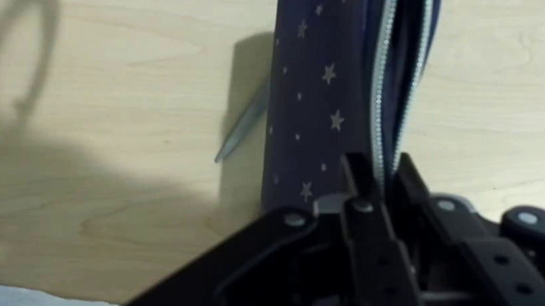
<question>what is distance of the spot at pixel (8,275) to the camera</question>
<answer>38.9cm</answer>
<question>what is distance of the orange-handled scissors at pixel (248,119) to the camera</question>
<answer>37.6cm</answer>
<question>what is distance of the spot at pixel (144,14) to the camera</question>
<answer>34.8cm</answer>
<question>what is distance of the spot at pixel (255,120) to the camera</question>
<answer>37.7cm</answer>
<question>what is distance of the spot at pixel (107,191) to the camera</question>
<answer>38.0cm</answer>
<question>what is distance of the spot at pixel (191,302) to the camera</question>
<answer>9.5cm</answer>
<question>Length of the straight line joining the orange-handled scissors at pixel (248,119) and the spot at pixel (152,145)?</question>
<answer>7.4cm</answer>
